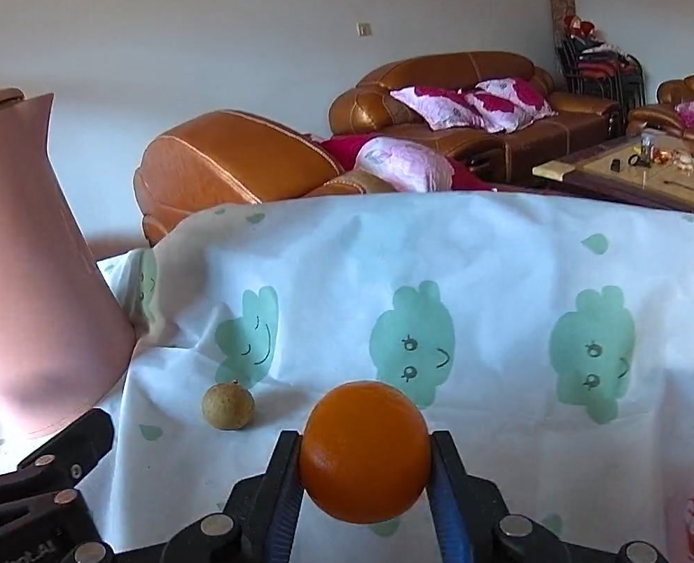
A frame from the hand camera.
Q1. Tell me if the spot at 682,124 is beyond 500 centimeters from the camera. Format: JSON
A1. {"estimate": false}

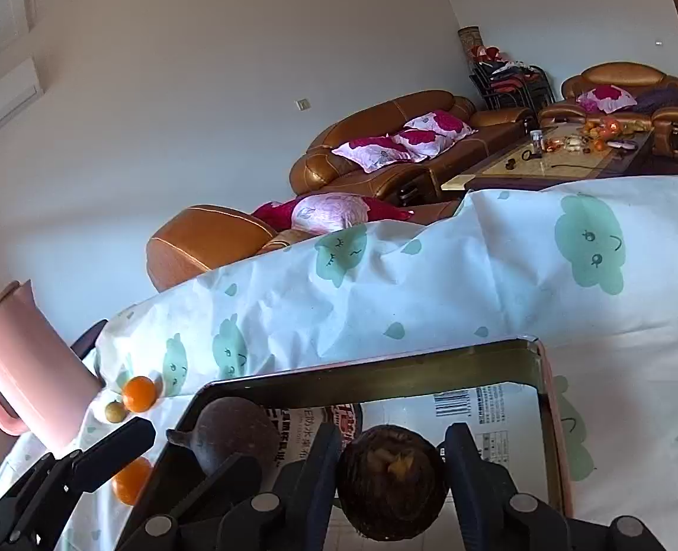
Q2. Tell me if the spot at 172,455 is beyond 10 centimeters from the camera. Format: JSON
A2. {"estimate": true}

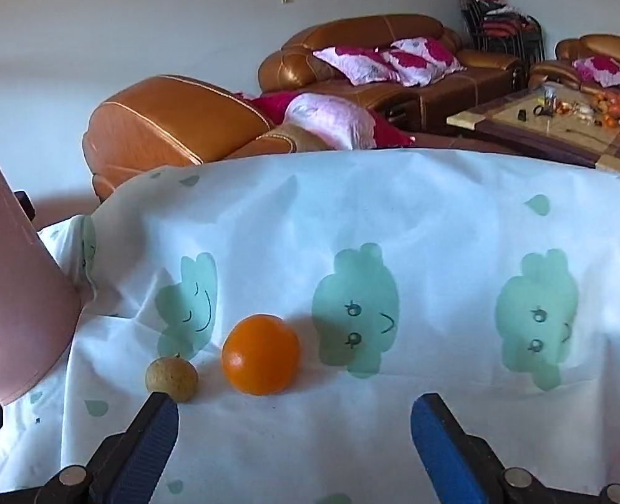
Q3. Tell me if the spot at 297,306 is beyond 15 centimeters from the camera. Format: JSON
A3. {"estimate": true}

